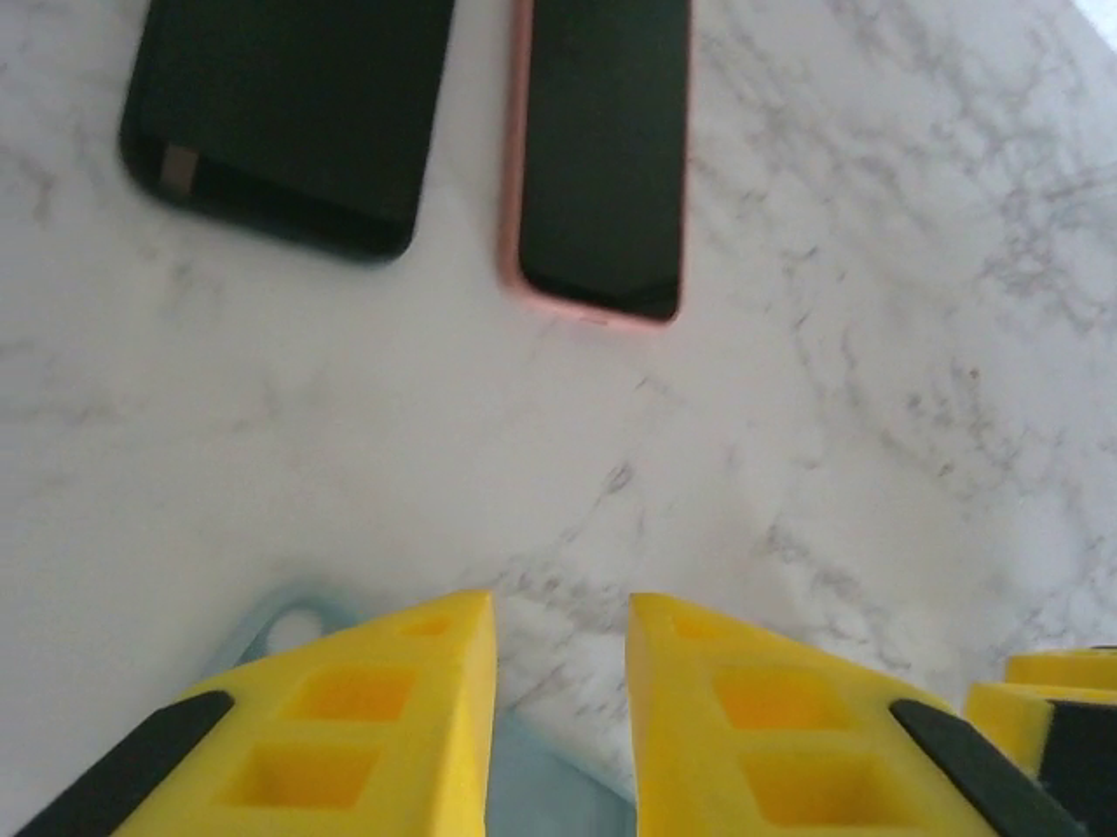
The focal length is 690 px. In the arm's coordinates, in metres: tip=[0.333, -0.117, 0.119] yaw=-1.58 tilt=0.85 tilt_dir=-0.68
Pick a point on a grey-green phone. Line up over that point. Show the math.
Grey-green phone: at (533, 775)
Where the gripper would land: (331, 562)
Error right in the image ≈ 0.064 m
Error up in the image ≈ -0.068 m
Image right, in the arm's axes = (cos(yaw), sin(yaw)) = (cos(-1.58), sin(-1.58)) = (-0.009, -1.000)
Image up, in the arm's axes = (-sin(yaw), cos(yaw)) = (1.000, -0.009)
Move = error right × image right + error up × image up = 0.064 × (-0.009, -1.000) + (-0.068) × (1.000, -0.009) = (-0.069, -0.063) m
Target = tip + move = (0.333, -0.117) + (-0.069, -0.063) = (0.264, -0.180) m
Length of the move = √((-0.069)² + (-0.063)²) = 0.093 m
Lined up before moving (within 0.02 m)? 0.093 ≥ 0.02, so no
